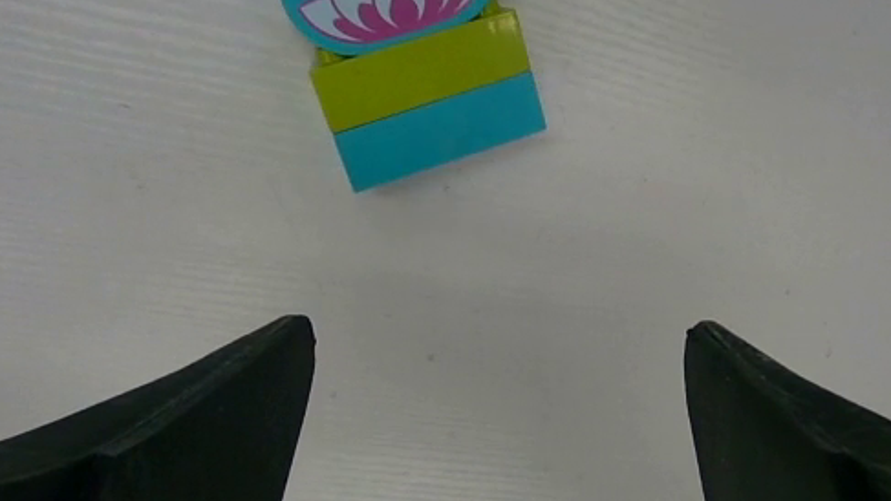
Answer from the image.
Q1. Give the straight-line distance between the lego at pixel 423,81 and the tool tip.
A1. 9 centimeters

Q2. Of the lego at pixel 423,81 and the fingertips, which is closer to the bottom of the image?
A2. the fingertips

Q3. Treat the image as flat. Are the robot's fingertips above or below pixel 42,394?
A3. above

